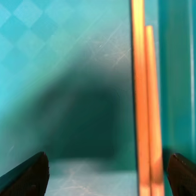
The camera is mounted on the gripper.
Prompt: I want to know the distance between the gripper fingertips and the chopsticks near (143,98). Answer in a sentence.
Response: The distance from the fingertips to the chopsticks near (143,98) is 40 millimetres.

